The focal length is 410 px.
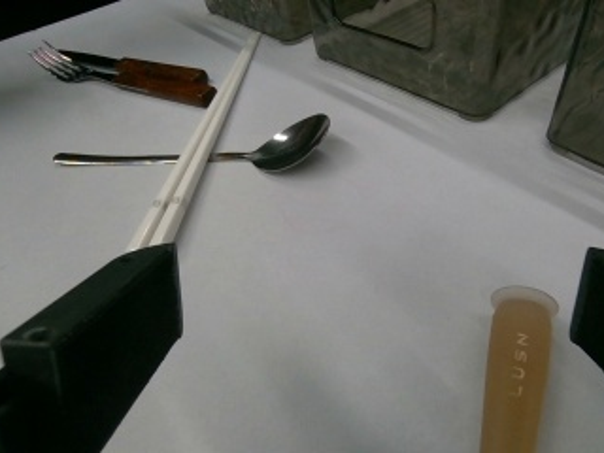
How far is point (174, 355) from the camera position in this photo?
159 mm

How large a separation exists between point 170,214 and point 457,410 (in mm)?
154

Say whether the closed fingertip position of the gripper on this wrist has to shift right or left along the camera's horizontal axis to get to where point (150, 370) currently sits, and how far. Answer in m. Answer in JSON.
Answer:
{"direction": "left", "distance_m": 0.046}

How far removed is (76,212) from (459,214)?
0.664ft

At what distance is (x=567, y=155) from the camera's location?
18.5 centimetres

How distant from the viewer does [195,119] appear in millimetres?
280

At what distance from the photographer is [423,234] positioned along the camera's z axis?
173 mm

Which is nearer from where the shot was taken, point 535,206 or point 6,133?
point 535,206

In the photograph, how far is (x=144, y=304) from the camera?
77mm

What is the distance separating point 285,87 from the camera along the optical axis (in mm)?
284

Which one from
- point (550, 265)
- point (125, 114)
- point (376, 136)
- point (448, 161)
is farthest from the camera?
point (125, 114)

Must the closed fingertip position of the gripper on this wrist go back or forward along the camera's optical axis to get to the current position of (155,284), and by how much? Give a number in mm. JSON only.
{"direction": "back", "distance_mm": 31}

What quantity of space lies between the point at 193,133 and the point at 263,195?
3.44 inches

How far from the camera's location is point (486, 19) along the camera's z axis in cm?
18.3

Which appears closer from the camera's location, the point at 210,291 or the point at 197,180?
the point at 210,291

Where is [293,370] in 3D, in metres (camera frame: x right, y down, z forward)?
(-0.003, 0.051, 0.144)

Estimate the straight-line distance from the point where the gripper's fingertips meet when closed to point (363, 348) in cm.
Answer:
4.9

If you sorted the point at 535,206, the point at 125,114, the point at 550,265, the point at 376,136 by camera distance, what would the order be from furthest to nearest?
the point at 125,114
the point at 376,136
the point at 535,206
the point at 550,265

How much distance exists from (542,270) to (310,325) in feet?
0.296

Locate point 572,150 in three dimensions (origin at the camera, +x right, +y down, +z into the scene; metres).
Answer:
(0.127, -0.036, 0.182)

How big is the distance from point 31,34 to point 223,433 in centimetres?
53.0

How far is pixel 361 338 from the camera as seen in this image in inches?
5.77

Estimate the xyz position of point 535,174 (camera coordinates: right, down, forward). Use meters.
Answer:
(0.108, -0.024, 0.182)

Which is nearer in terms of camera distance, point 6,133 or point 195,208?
point 195,208

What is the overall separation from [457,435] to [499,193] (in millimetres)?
107

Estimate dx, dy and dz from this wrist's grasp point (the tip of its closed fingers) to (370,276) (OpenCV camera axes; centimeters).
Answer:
(1.0, 1.4, 5.3)

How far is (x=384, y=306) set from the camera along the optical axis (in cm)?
15.3
